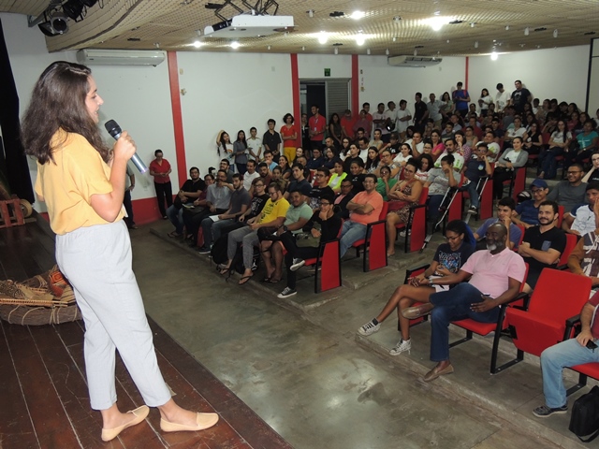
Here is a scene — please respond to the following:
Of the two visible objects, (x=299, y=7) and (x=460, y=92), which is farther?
(x=460, y=92)

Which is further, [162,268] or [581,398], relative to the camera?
[162,268]

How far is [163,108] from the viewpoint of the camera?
991 centimetres

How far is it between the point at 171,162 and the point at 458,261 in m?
7.28

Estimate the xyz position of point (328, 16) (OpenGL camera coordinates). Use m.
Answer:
(0.39, 2.74, -6.49)

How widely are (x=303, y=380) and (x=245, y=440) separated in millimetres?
2156

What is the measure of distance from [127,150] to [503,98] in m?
13.8

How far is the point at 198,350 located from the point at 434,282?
233cm

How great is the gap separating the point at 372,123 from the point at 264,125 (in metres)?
2.84

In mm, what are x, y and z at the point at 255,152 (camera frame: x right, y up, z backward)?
(-974, 1590, -10812)

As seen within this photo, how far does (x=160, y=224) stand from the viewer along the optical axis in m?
9.74

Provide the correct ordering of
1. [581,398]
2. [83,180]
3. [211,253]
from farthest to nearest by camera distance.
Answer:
[211,253]
[581,398]
[83,180]

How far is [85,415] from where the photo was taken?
2264 millimetres

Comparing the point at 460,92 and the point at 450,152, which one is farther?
the point at 460,92

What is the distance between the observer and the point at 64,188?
170 centimetres

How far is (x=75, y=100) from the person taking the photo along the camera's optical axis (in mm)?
1707

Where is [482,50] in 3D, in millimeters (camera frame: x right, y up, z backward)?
(4607, 4395, -12422)

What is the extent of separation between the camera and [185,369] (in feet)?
8.85

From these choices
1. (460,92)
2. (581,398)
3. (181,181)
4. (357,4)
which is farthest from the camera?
(460,92)

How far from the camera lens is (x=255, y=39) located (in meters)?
8.61

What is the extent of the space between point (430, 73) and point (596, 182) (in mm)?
10092

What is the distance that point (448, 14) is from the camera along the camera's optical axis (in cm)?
674

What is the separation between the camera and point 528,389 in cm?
351
